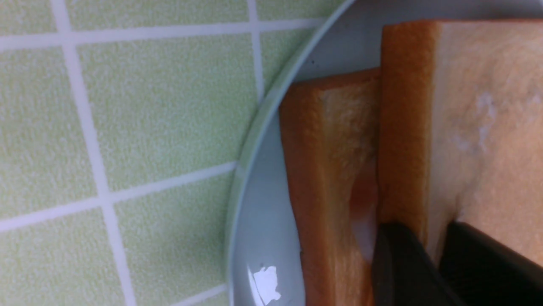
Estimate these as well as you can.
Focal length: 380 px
Input: distance camera the point at (465, 236)
[A] 0.106 metres [B] 0.051 metres
Output: A
Input: distance camera the point at (47, 262)
[A] 0.064 metres [B] 0.097 metres [C] 0.147 metres [D] 0.042 metres
Output: B
Input: distance camera the point at (43, 112)
[A] 0.138 metres [B] 0.040 metres [C] 0.060 metres [D] 0.091 metres
Output: D
Input: distance camera the point at (107, 275)
[A] 0.105 metres [B] 0.054 metres
Output: A
Input: distance camera the point at (263, 211)
[A] 0.177 metres [B] 0.118 metres
Output: B
Input: distance camera the point at (270, 254)
[A] 0.124 metres [B] 0.078 metres [C] 0.049 metres
Output: A
Input: Report the point-to-point distance between the point at (47, 262) and the point at (263, 211).
[A] 0.059 metres [B] 0.030 metres
Output: A
Input: Judging from the image, how far is the point at (43, 112) from the point at (107, 275)?
[A] 0.087 metres [B] 0.024 metres [C] 0.046 metres
Output: C
